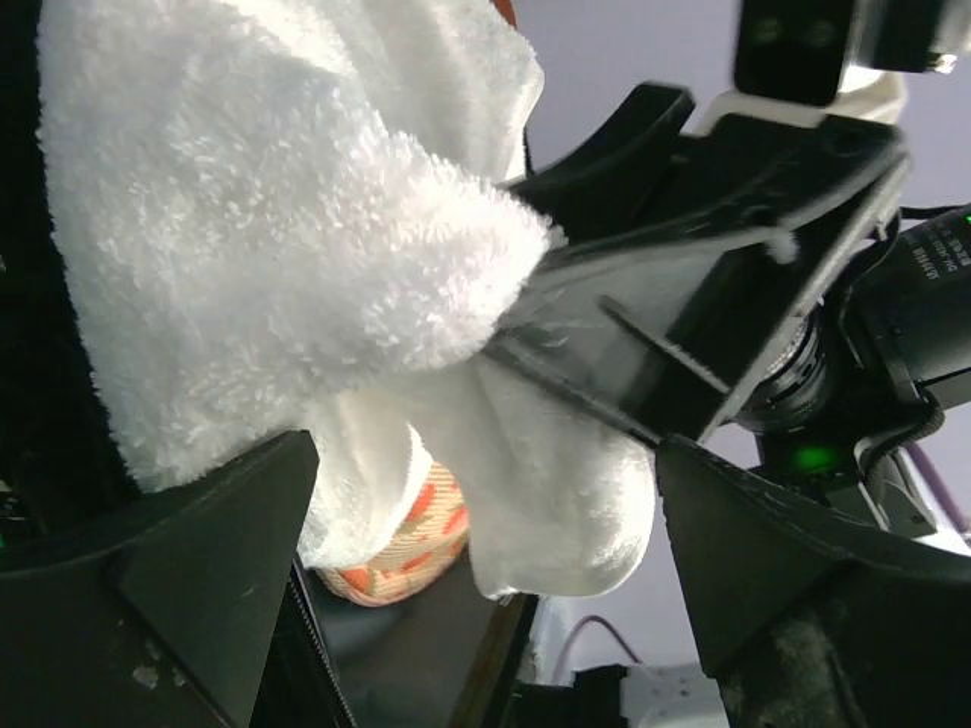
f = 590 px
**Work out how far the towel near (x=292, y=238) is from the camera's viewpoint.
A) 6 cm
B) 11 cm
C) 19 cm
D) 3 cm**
B

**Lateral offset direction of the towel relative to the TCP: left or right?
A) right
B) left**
B

